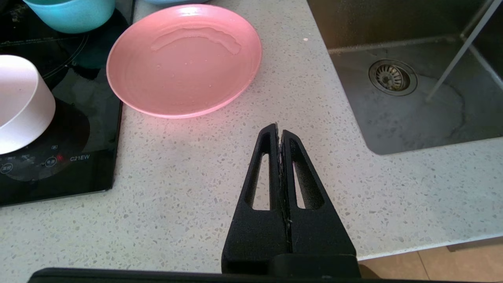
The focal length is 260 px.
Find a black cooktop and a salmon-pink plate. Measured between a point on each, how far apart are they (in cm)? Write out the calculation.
Black cooktop: at (59, 157), depth ≈ 29.6 cm
Salmon-pink plate: at (184, 58), depth ≈ 36.8 cm
Offset in the image plane ≈ 19.0 cm
Depth offset = 36.8 − 29.6 = 7.2 cm
Distance = √(offset in the image plane² + depth offset²) = √(19.0² + 7.2²) = 20.3 cm
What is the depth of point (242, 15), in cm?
40.1
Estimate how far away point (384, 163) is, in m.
0.285
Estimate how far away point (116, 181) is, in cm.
28.2
